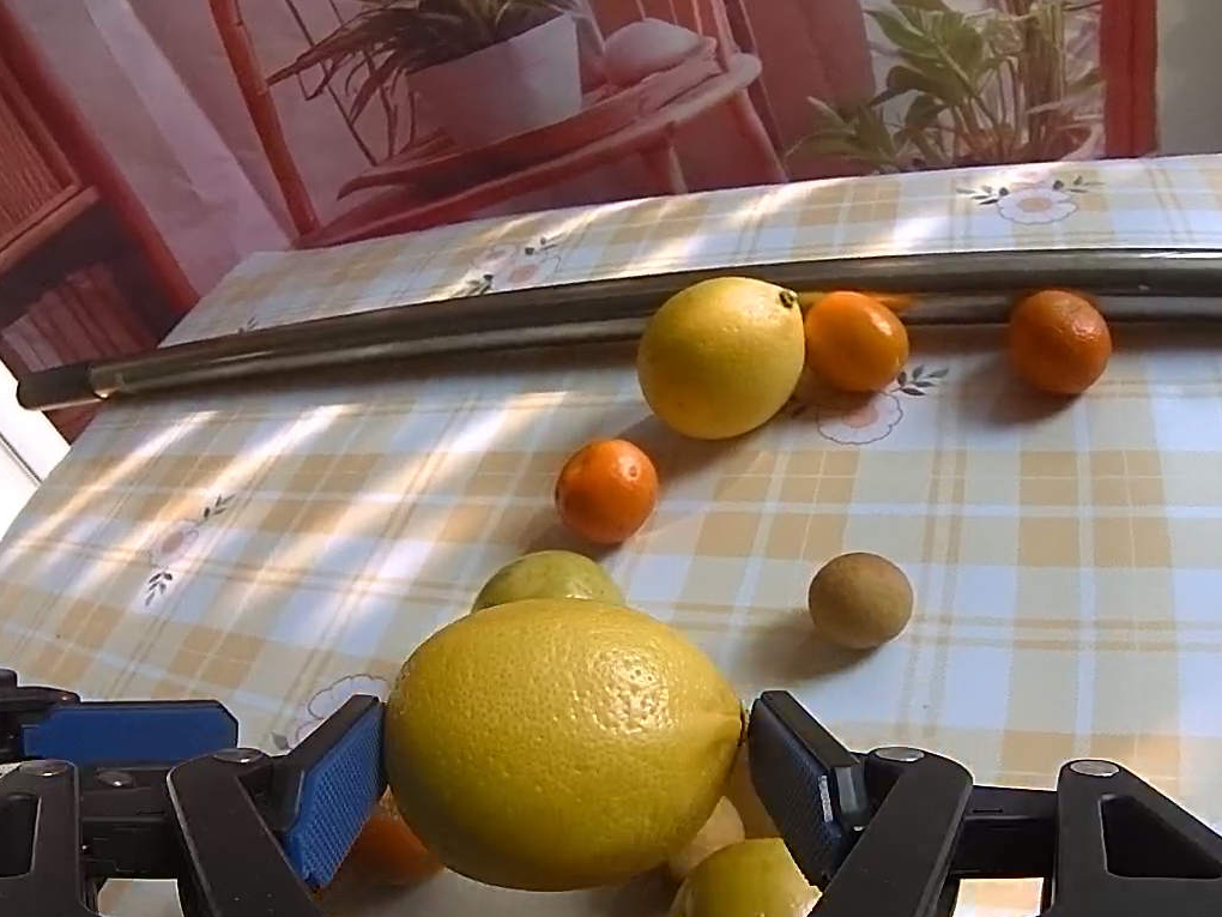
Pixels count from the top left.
Sweeping across the image from its right edge, which of the yellow lemon at (746, 894) or the big lemon at (561, 743) would the gripper draw level with first? the yellow lemon
Suppose a straight sweep across the picture passes the yellow lemon at (746, 894) and then the big lemon at (561, 743). Does it end on the left or right side? left
